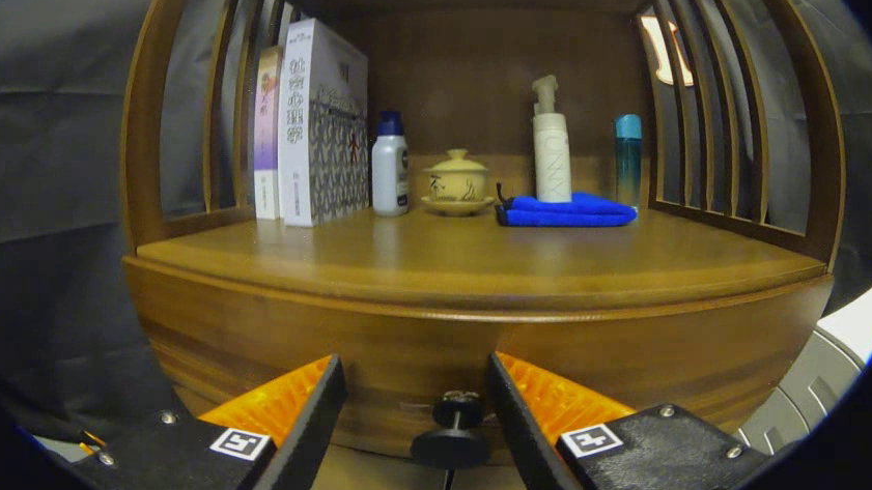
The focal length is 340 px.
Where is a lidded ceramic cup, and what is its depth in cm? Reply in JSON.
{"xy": [457, 183], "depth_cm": 36.6}
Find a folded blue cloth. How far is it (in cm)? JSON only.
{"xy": [568, 211], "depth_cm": 30.6}
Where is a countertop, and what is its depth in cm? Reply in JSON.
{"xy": [466, 258], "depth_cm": 21.2}
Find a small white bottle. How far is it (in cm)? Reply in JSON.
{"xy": [389, 167], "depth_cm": 37.2}
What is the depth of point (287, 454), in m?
0.065
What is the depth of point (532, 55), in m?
0.435
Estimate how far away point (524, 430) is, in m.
0.080
